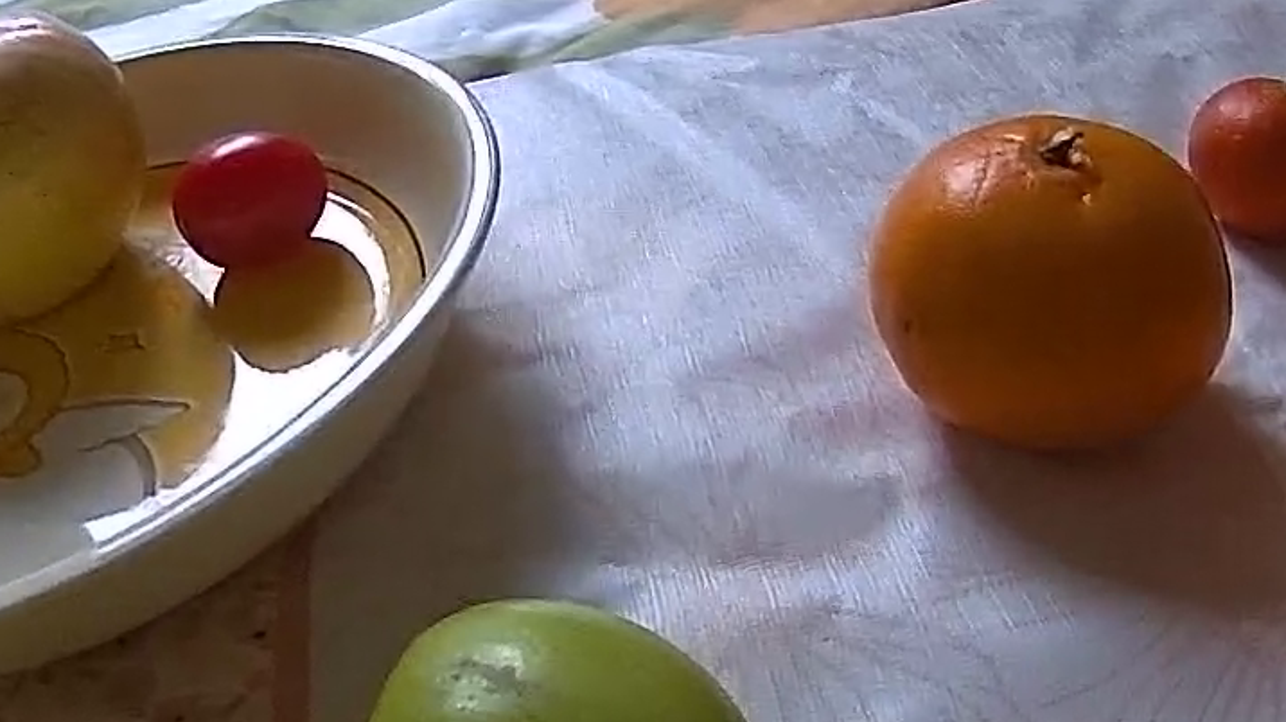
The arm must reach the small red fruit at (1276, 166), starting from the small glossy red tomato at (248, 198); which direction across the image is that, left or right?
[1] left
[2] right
2
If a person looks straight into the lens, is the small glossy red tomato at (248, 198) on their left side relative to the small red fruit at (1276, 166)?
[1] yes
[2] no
2
